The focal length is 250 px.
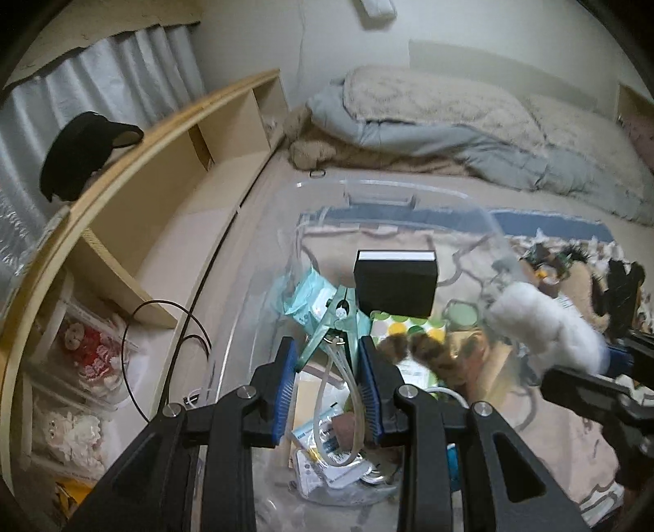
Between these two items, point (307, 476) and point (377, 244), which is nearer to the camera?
point (307, 476)

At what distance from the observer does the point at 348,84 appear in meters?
0.627

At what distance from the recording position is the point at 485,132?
1.730 ft

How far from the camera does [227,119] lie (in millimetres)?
694

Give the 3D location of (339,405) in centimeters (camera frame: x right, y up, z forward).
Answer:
(1.8, -14.7, 27.1)

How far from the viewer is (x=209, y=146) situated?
781 millimetres

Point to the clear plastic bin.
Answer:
[393, 190]

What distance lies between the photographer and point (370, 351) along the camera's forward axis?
0.335ft

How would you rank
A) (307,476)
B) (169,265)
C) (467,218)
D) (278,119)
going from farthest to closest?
(278,119), (169,265), (467,218), (307,476)

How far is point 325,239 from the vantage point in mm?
482

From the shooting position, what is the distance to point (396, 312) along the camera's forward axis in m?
0.365

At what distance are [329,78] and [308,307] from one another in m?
1.028

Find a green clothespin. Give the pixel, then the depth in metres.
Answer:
(339, 323), 0.121 metres

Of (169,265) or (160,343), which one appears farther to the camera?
(169,265)

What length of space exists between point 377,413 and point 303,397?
26.5 centimetres

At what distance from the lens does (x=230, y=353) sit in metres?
0.158

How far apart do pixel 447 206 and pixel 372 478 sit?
0.344m

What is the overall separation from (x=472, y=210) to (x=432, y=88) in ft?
2.023

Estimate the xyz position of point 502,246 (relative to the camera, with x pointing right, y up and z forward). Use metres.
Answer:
(0.188, 0.037, 0.216)
